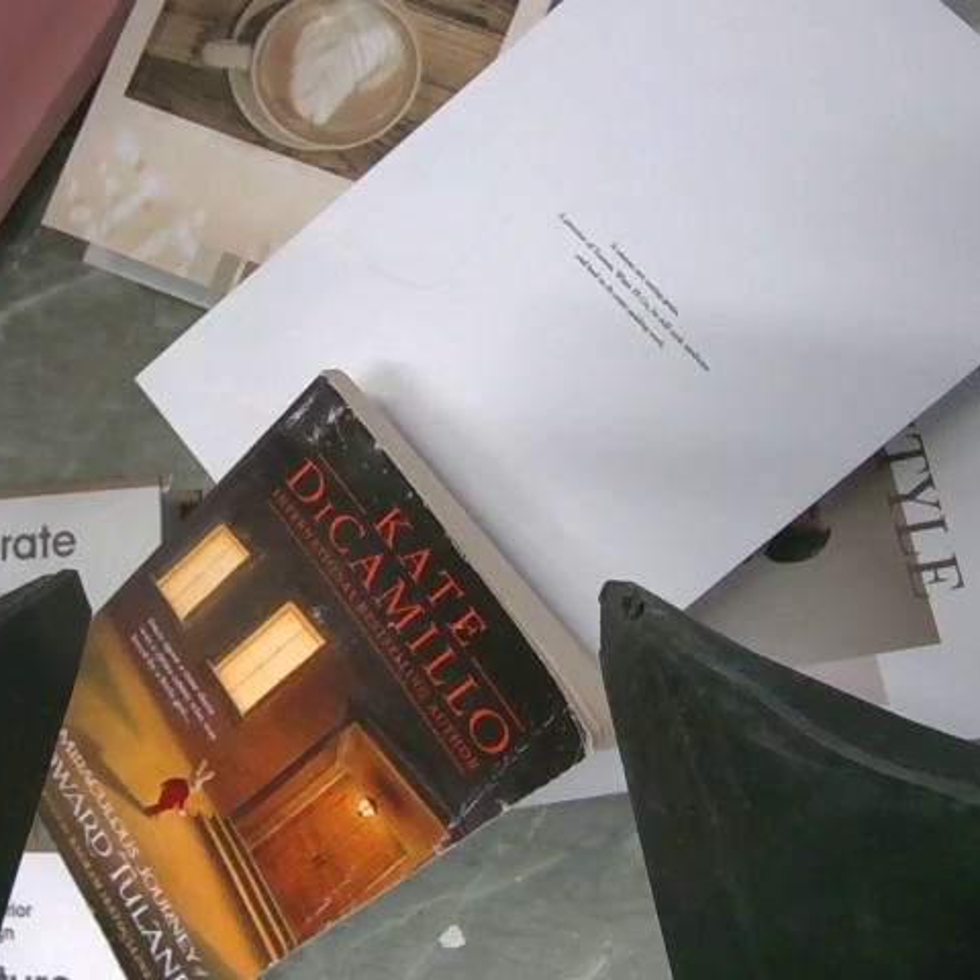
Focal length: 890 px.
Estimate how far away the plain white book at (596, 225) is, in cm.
28.5
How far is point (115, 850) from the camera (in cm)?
31.0
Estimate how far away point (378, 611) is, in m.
0.257
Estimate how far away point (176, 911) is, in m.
0.298
